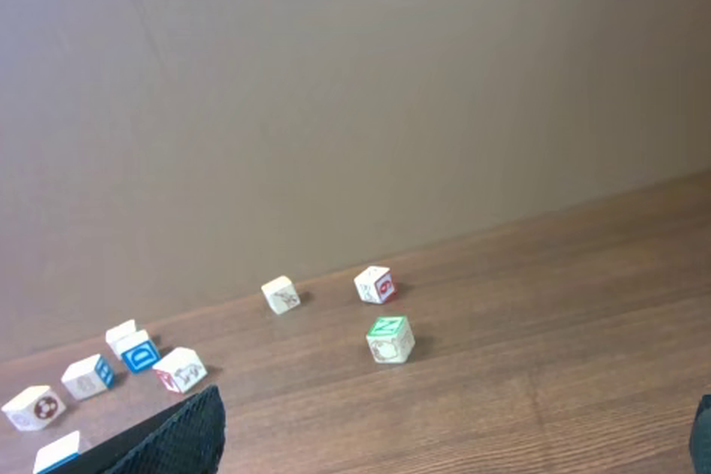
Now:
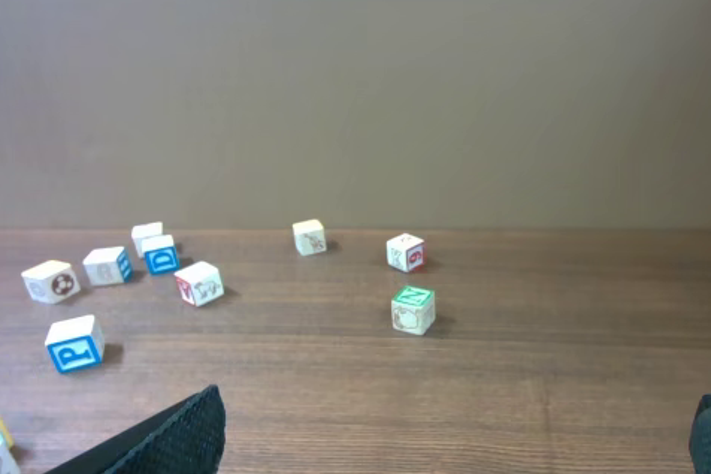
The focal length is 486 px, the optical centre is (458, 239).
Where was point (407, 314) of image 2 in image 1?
[384, 346]
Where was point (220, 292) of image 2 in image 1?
[202, 372]
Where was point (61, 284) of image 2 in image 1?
[45, 408]
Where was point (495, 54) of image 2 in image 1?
[410, 72]
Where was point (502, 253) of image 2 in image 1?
[470, 259]
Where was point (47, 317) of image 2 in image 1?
[36, 445]
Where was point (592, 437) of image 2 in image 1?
[583, 417]
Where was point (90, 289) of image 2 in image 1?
[75, 404]
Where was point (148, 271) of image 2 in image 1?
[130, 371]
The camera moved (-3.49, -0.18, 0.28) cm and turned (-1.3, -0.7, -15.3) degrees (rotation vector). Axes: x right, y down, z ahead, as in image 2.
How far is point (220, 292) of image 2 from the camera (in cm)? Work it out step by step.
Same point in image 1: (202, 372)
Lens distortion: small
Without the rotation = (202, 372) rotated by (1.3, 0.7, 15.3) degrees = (186, 289)
Shift in x = 186 - 220 = -34 px
Pixels from centre = 186 - 458 = -272 px
Depth = (focal length · move right - pixels from centre · move ahead) / shift = (486 · (-3.49) - (-272) · 0.28) / (-34) = (-1696.14 - (-76.16)) / (-34) = -1619.98 / (-34) = 47.6 cm
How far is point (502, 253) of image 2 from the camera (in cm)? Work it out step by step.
Same point in image 1: (470, 259)
Lens distortion: small
Without the rotation = (470, 259) rotated by (1.3, 0.7, 15.3) degrees = (472, 251)
Shift in x = 472 - 502 = -30 px
Pixels from centre = 472 - 458 = 14 px
Depth = (focal length · move right - pixels from centre · move ahead) / shift = (486 · (-3.49) - 14 · 0.28) / (-30) = (-1696.14 - 3.92) / (-30) = -1700.06 / (-30) = 56.7 cm
